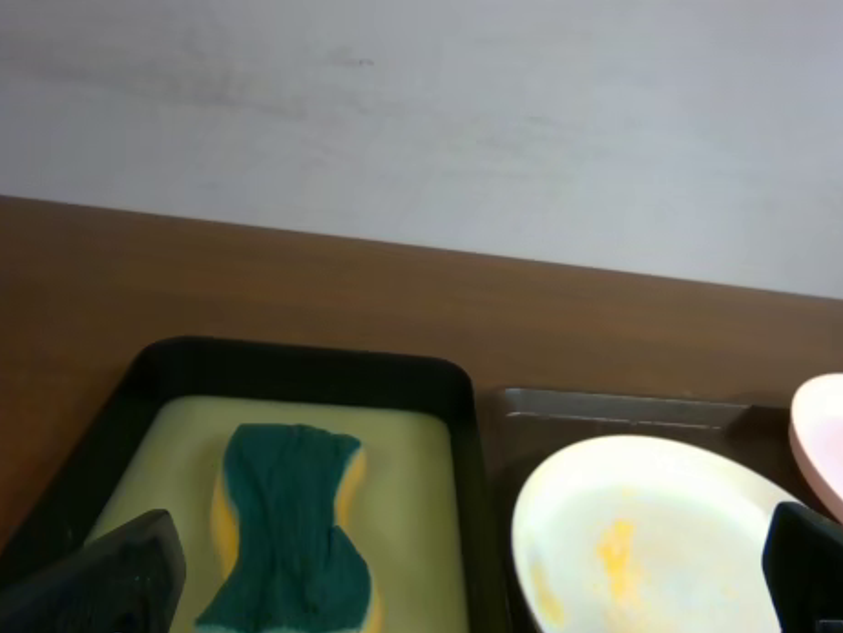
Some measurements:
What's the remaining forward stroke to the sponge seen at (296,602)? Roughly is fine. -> I'd say 9 cm.
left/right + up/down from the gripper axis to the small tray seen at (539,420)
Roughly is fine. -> It's 4 cm to the right and 16 cm down.
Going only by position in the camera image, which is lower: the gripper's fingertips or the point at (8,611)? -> In the camera image, the point at (8,611) appears lower than the gripper's fingertips.
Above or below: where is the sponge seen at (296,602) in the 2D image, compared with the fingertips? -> The sponge seen at (296,602) appears below the fingertips in the 2D image.
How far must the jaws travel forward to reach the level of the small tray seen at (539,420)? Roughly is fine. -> Approx. 26 cm.
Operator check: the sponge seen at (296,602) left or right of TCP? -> Should be left.
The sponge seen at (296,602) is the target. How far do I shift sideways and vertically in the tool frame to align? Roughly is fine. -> The sideways and vertical offset from the gripper's axis to the sponge seen at (296,602) is 7 cm to the left and 12 cm down.
